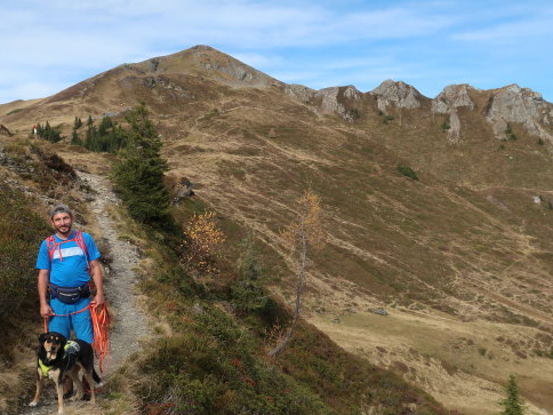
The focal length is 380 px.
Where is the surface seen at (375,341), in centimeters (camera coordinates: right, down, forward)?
(921, 1245, 3439)

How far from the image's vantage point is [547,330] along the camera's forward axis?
148 feet

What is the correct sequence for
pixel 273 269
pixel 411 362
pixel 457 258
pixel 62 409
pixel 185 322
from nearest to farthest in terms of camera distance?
pixel 62 409 → pixel 185 322 → pixel 411 362 → pixel 273 269 → pixel 457 258

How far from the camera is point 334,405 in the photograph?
16.0 m

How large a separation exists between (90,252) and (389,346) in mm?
32860

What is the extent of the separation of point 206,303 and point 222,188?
51937 mm

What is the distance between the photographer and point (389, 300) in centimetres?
4669

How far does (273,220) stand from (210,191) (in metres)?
11.8

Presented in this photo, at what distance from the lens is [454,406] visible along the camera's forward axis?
93.4ft

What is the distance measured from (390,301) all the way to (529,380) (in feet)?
53.6

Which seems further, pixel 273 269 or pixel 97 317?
pixel 273 269

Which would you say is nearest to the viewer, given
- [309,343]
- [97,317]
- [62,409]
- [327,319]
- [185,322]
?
[62,409]

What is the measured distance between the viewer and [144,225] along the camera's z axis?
2487 cm

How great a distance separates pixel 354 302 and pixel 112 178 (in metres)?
28.6

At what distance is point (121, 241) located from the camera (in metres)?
18.8

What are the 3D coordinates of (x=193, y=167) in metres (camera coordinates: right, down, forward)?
(-15.62, -7.42, 75.01)

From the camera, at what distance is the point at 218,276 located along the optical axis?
931 inches

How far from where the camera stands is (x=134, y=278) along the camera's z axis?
14.7 metres

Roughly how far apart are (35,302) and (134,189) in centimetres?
1865

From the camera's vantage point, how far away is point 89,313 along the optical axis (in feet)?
19.4

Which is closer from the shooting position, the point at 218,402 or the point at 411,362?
the point at 218,402

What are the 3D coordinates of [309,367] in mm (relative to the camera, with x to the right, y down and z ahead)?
(1633, 7966, 18490)
